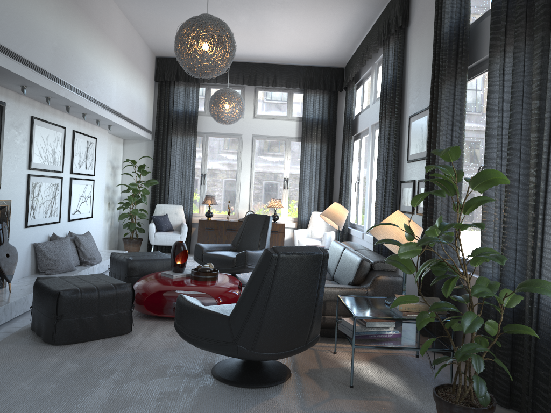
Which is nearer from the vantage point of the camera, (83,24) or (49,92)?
(49,92)

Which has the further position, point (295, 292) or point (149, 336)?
point (149, 336)

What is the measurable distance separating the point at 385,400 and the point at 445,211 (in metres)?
1.45

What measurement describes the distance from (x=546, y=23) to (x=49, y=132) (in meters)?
4.57

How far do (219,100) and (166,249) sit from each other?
2918mm

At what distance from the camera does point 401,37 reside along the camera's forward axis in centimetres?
503

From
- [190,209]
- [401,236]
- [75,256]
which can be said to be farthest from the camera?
[190,209]

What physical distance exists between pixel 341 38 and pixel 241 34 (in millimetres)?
1415

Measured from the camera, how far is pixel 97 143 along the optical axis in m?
6.55

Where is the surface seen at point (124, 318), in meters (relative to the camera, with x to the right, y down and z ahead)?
(-1.10, 0.95, 3.46)

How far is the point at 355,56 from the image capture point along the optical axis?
708 cm

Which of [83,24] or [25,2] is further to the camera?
[83,24]

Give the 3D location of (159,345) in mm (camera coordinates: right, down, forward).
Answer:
(-797, 1087, 3277)

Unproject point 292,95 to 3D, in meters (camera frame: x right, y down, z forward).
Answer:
(0.30, -1.58, 8.24)

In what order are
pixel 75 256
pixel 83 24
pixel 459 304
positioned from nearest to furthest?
pixel 459 304
pixel 83 24
pixel 75 256

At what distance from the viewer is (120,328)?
3446 mm

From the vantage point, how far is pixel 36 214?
15.8 ft

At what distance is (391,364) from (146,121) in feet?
19.0

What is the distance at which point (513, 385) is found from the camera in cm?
254

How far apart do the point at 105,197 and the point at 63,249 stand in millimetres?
2406

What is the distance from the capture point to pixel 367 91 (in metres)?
7.07

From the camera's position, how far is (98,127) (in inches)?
258

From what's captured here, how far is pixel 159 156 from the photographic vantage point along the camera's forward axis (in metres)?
7.99
